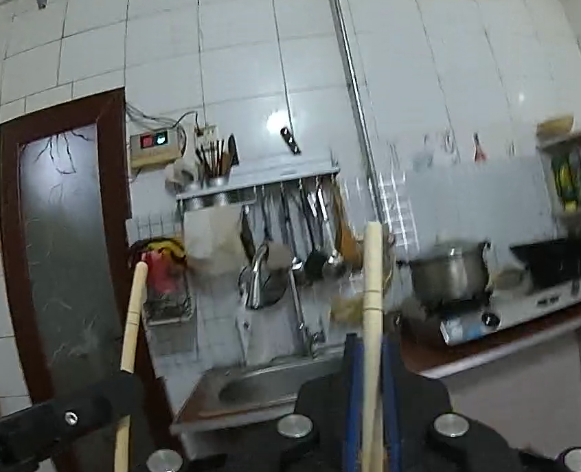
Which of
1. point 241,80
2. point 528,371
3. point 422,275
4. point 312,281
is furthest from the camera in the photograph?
point 241,80

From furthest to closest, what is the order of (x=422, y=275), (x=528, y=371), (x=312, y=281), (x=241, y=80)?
(x=241, y=80) > (x=312, y=281) > (x=422, y=275) > (x=528, y=371)

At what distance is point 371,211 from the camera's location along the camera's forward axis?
61.36 inches

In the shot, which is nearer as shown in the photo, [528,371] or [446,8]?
[528,371]

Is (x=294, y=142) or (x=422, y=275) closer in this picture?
(x=422, y=275)

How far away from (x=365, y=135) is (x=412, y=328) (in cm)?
74.2

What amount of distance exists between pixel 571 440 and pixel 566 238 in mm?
683

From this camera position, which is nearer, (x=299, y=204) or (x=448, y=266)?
(x=448, y=266)

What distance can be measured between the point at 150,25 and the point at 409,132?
3.926 ft

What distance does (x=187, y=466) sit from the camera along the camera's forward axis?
0.069m

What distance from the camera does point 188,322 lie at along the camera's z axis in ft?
4.913

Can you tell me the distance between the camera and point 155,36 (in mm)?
1586

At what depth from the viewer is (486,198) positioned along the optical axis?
159.4cm

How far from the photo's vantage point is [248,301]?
1180 millimetres

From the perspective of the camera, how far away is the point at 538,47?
1688 mm

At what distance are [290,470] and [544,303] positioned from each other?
1217 mm

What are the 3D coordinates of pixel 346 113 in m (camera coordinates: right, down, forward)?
(0.209, -0.479, 1.594)

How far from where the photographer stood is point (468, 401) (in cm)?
99.4

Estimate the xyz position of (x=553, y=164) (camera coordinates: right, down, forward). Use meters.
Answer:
(1.153, -0.324, 1.596)

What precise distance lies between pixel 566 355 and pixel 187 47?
1.772 m

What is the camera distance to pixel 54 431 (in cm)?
12.5

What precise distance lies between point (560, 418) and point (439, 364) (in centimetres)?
51.9

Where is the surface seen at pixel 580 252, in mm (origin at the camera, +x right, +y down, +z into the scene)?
(957, 57, 1170)
